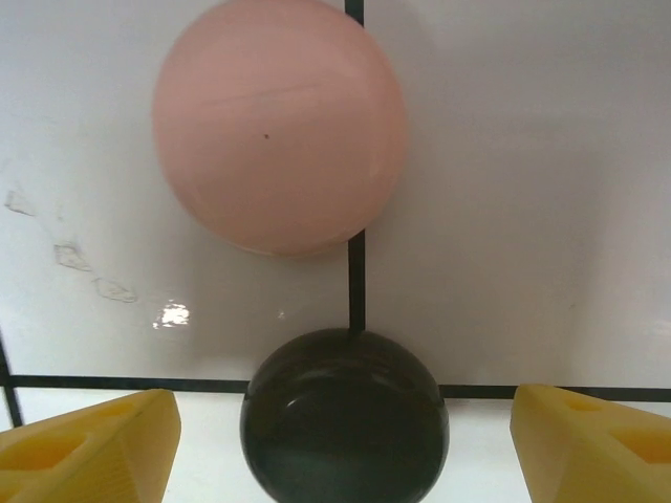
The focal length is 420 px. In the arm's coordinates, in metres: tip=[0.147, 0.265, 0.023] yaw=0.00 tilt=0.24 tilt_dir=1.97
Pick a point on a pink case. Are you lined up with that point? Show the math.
Pink case: pixel (278, 127)
Going straight down, the gripper lands at: (344, 408)
Gap right in the picture: about -0.011 m
Gap up in the picture: about 0.061 m
Picture right, in the arm's axes = (cos(yaw), sin(yaw)) = (cos(0.00), sin(0.00)) = (1.000, 0.000)
Picture up, in the arm's axes = (-sin(yaw), cos(yaw)) = (0.000, 1.000)
Move = gap right * picture right + gap up * picture up = -0.011 * (1.000, 0.000) + 0.061 * (0.000, 1.000) = (-0.011, 0.061) m
Goal = tip + move = (0.147, 0.265) + (-0.011, 0.061) = (0.136, 0.326) m
Length of the move = sqrt((-0.011)^2 + 0.061^2) = 0.062 m
Lined up (within 0.02 m)? 0.062 >= 0.02, so no
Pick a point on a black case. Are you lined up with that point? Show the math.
Black case: pixel (344, 416)
Going straight down, the gripper lands at: (344, 408)
Gap right in the picture: about 0.000 m
Gap up in the picture: about 0.000 m
Picture right, in the arm's axes = (cos(yaw), sin(yaw)) = (cos(0.00), sin(0.00)) = (1.000, 0.000)
Picture up, in the arm's axes = (-sin(yaw), cos(yaw)) = (0.000, 1.000)
Move = gap right * picture right + gap up * picture up = 0.000 * (1.000, 0.000) + 0.000 * (0.000, 1.000) = (0.000, 0.000) m
Goal = tip + move = (0.147, 0.265) + (0.000, 0.000) = (0.147, 0.265) m
Length of the move = sqrt(0.000^2 + 0.000^2) = 0.000 m
Lined up (within 0.02 m)? 0.000 < 0.02, so yes
